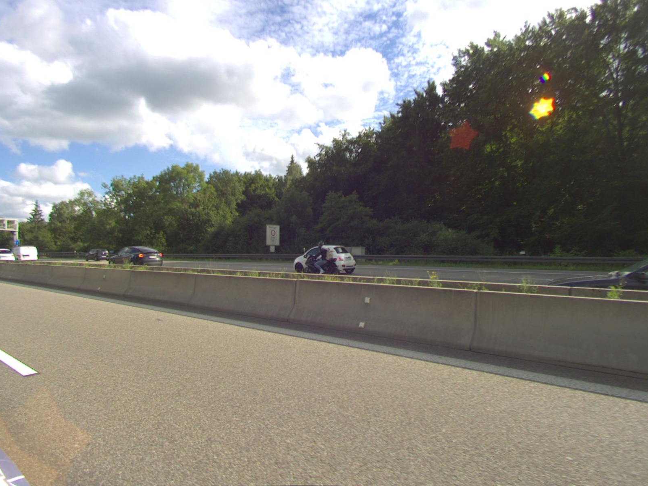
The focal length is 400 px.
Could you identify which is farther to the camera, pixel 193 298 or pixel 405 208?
pixel 405 208

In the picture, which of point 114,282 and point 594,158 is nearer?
point 114,282

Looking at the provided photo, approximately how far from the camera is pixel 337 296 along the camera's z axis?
7.34 meters

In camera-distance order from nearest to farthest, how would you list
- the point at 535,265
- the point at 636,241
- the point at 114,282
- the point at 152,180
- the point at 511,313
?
the point at 511,313, the point at 114,282, the point at 535,265, the point at 636,241, the point at 152,180

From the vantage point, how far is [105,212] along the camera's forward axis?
74.2 meters

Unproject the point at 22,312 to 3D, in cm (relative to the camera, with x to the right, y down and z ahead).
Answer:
(-736, 163, 948)

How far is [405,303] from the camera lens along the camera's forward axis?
6484mm

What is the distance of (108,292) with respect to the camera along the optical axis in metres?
12.7

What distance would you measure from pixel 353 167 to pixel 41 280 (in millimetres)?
44540

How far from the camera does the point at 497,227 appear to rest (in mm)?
37552

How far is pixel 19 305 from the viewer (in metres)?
10.6

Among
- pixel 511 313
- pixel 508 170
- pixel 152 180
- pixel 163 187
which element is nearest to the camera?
pixel 511 313

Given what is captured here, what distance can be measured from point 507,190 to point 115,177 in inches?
2564

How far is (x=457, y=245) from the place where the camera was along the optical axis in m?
31.9

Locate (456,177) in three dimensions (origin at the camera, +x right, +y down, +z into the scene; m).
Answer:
(12.90, -6.25, 40.21)

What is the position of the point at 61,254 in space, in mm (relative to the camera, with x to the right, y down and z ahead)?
(-46334, 1907, 69103)

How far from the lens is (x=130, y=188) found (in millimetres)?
75894

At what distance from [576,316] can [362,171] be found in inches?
1835

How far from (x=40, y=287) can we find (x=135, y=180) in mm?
61596

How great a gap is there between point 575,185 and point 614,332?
38.3 meters

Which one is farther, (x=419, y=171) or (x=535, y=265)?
(x=419, y=171)

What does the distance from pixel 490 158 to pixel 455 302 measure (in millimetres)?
35493

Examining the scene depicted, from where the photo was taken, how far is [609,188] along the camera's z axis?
30.5 meters
